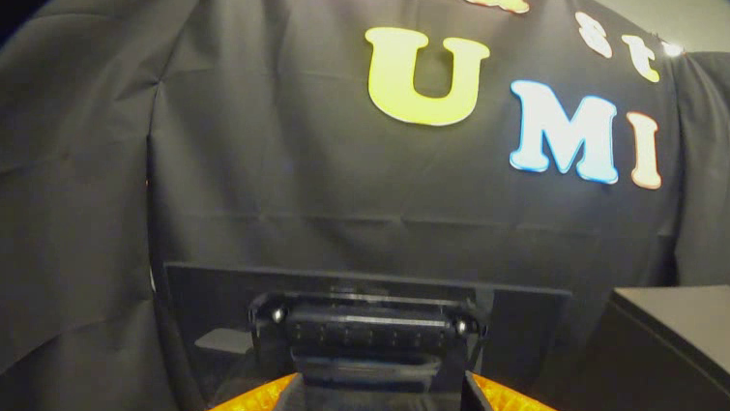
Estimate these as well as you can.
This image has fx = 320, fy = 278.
Q: I'm wondering how far the surface at (x=455, y=84) is from the surface at (x=350, y=321). Measure in inches.
A: The segment joining the surface at (x=350, y=321) and the surface at (x=455, y=84) has a length of 28.1 inches.
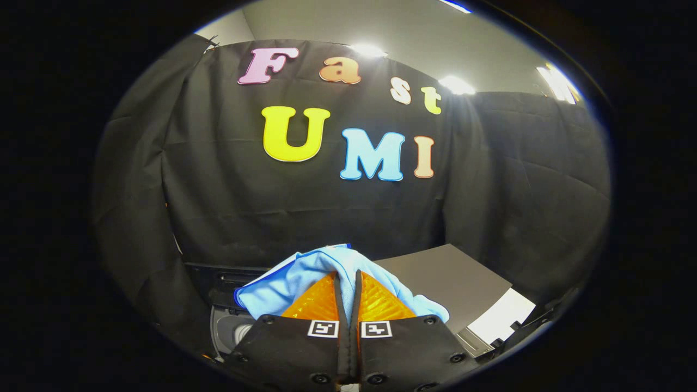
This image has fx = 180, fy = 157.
Q: I'm wondering how far the surface at (x=465, y=210) is from the surface at (x=256, y=183). Measure in inches.
A: The segment joining the surface at (x=256, y=183) and the surface at (x=465, y=210) has a length of 48.7 inches.
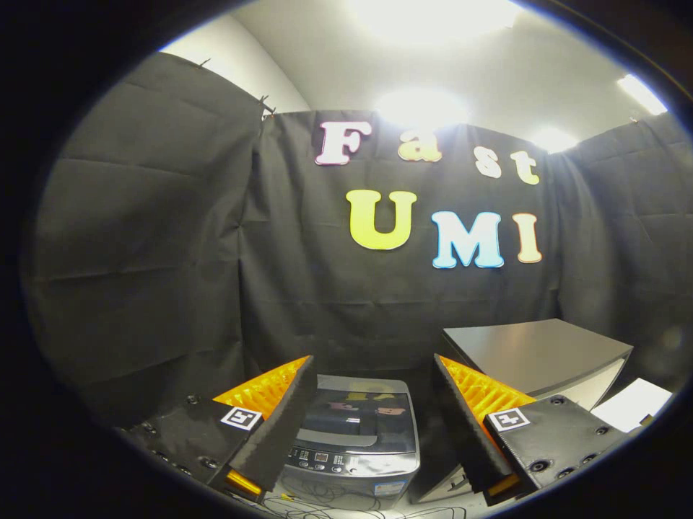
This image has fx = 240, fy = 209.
Q: I'm wondering how far the grey bench at (x=541, y=353) is from the surface at (x=541, y=246). Measure in inches.
A: The segment joining the surface at (x=541, y=246) and the grey bench at (x=541, y=353) has a length of 40.2 inches.
